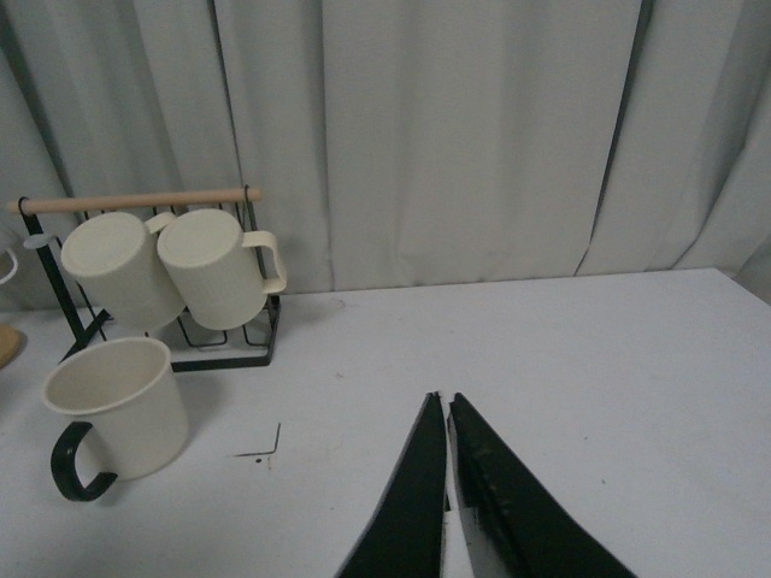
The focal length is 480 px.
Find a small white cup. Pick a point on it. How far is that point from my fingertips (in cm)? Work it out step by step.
Where the fingertips would meet: at (423, 402), depth: about 10.0 cm
Small white cup: at (109, 253), depth: about 42.4 cm
Ahead = object depth - fingertip depth = 42.4 - 10.0 = 32.4 cm
Right of the fingertips: about -25.4 cm
Down from the fingertips: about -5.9 cm
Straight-line distance = sqrt(ahead^2 + right^2 + down^2) = sqrt(32.4^2 + (-25.4)^2 + (-5.9)^2) = 41.6 cm
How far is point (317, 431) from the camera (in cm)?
44.6
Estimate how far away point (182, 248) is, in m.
0.425
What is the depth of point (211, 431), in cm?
44.9
